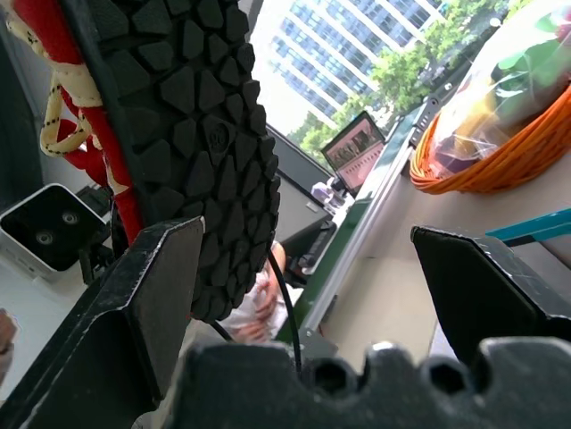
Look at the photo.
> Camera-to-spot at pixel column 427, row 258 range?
9.7 cm
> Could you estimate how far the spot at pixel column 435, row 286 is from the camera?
9.4 cm
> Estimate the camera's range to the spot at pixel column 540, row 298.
6.1 cm
